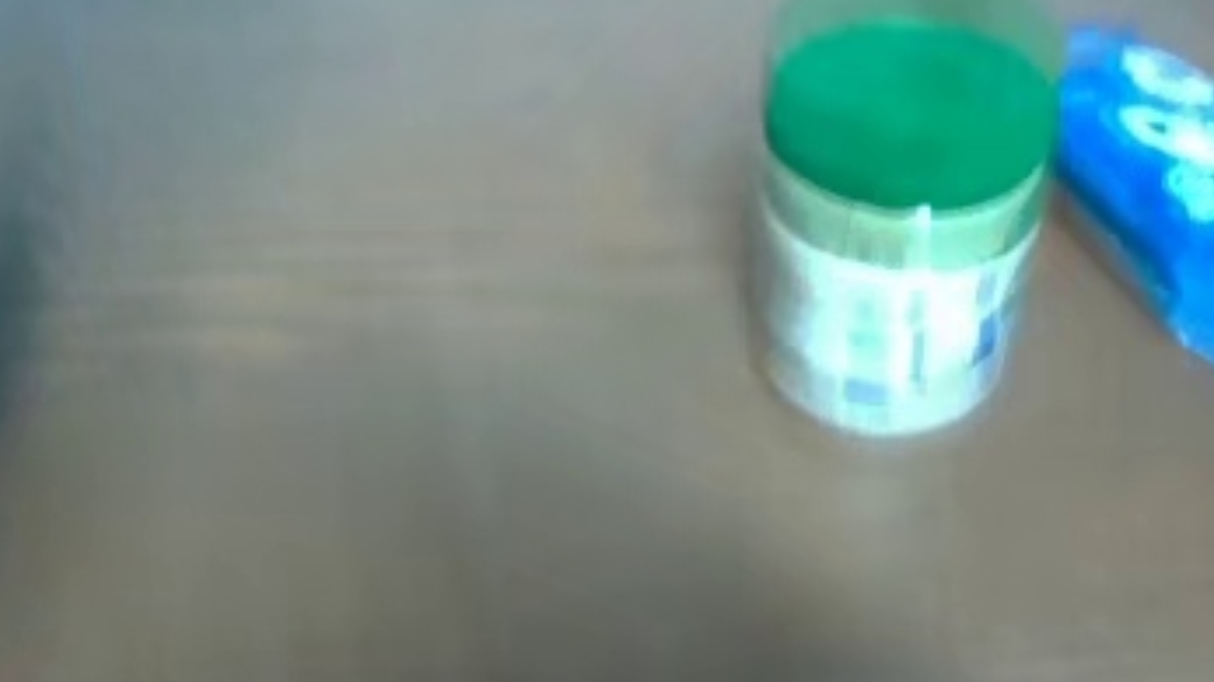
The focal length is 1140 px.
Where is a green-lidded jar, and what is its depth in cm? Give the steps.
Pixel: (918, 43)
Edge pixels: (763, 190), (1039, 204)
Size in pixels = sqrt((1039 - 763)^2 + (204 - 190)^2) = 276 px
Real size ≈ 6.1 cm
Distance from the camera = focal length * real size / size in pixels = 1140 * 6.1 / 276 = 25.2 cm
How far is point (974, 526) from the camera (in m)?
0.278
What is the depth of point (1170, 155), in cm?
32.1
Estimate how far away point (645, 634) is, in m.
0.257
